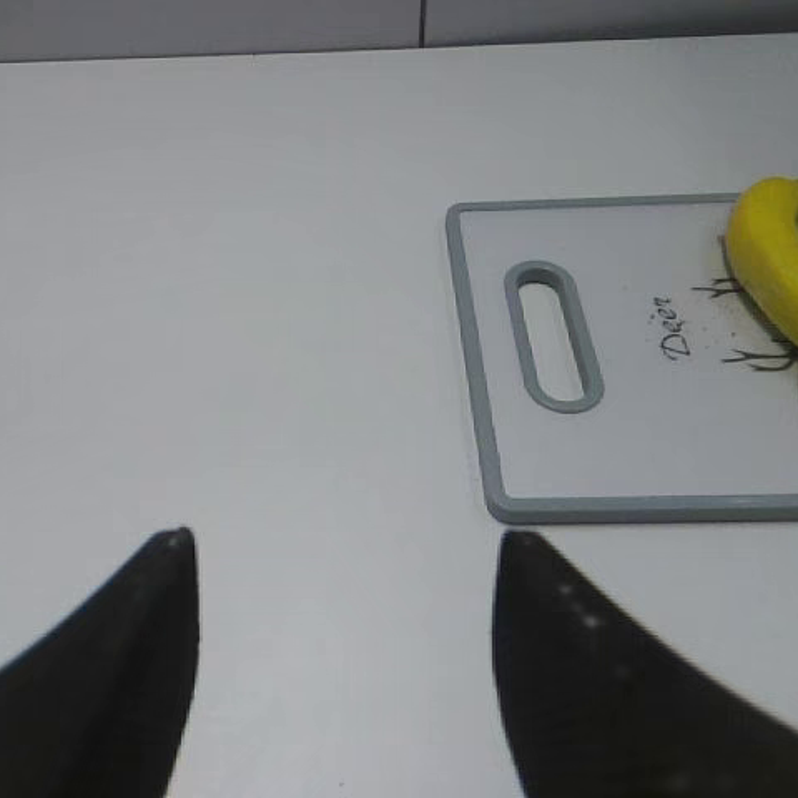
Q: For someone facing the lens head-on, which arm, left or right, could reach the banana without crossing their body?
A: left
Q: Starting from the middle of the photo, should the arm slide left or right to touch the banana?
A: right
Q: Would swinging the camera right bring the cutting board located at (x=670, y=414) closer to the middle of the image?
A: yes
Q: Moving the cutting board located at (x=670, y=414) away from the photo's centre by pulling: which side is the puller on, left or right?
A: right
